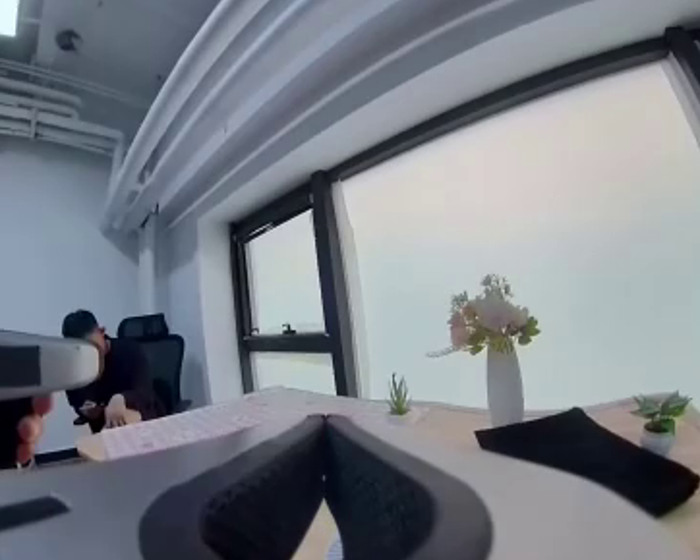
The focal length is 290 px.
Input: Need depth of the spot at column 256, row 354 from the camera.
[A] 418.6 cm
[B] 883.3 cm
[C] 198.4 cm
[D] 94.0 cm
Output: [C] 198.4 cm
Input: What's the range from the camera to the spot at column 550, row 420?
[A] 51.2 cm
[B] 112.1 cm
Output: [A] 51.2 cm
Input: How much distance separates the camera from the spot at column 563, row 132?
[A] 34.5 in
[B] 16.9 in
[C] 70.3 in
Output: [A] 34.5 in
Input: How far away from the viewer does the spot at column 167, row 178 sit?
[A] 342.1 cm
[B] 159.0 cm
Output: [B] 159.0 cm
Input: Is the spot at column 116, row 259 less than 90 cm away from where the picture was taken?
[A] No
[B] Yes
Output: [A] No
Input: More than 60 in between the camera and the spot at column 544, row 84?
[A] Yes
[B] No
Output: [B] No
